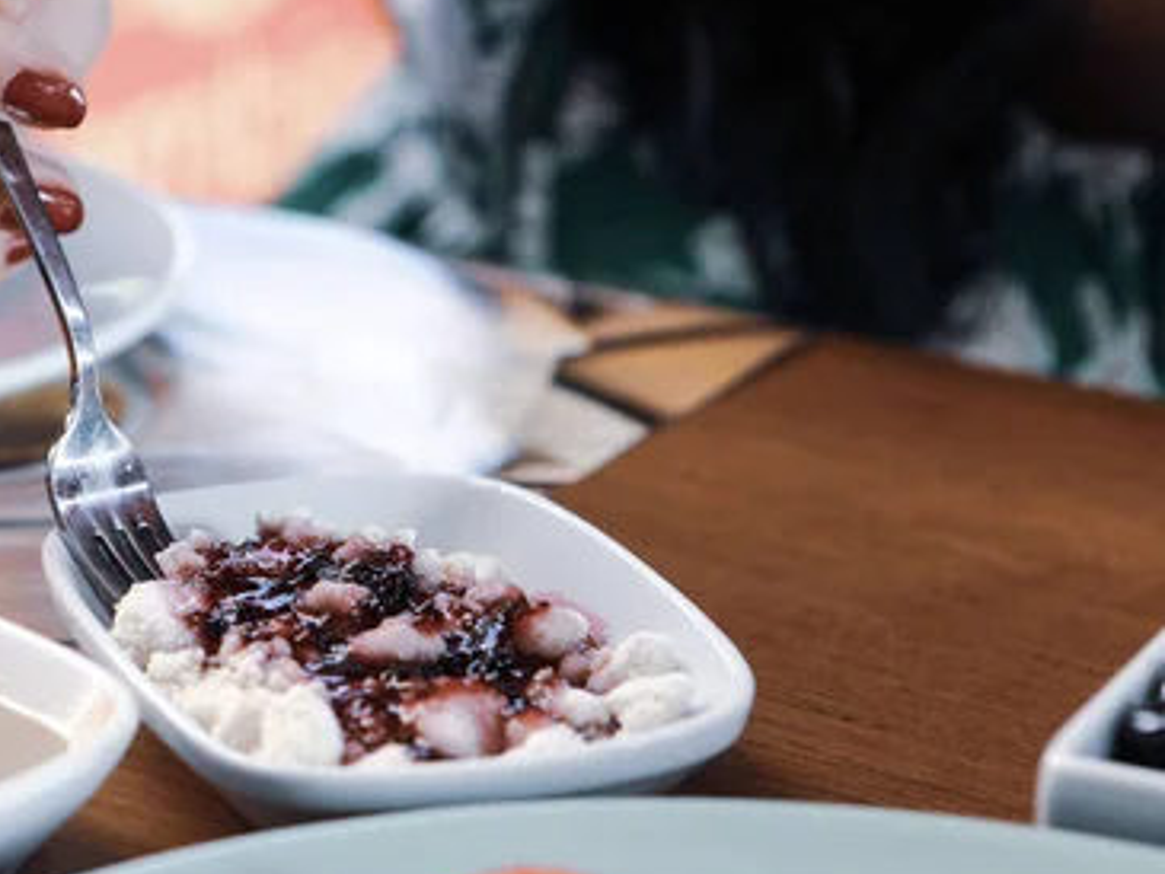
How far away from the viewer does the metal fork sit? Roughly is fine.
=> ~58 cm.
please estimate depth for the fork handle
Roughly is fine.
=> ~60 cm.
